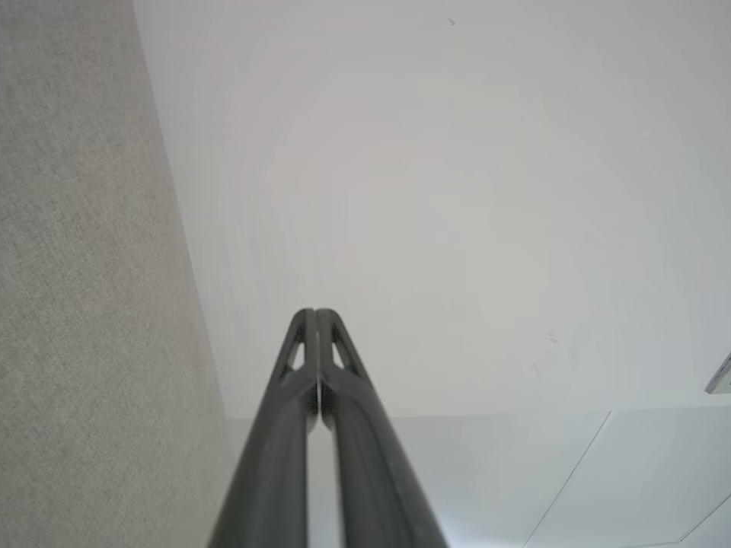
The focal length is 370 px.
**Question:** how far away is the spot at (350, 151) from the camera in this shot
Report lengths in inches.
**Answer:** 20 inches

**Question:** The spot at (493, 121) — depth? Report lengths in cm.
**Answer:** 51 centimetres

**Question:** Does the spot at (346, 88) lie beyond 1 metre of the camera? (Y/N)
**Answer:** N

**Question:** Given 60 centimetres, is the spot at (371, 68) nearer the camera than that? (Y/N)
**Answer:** Y

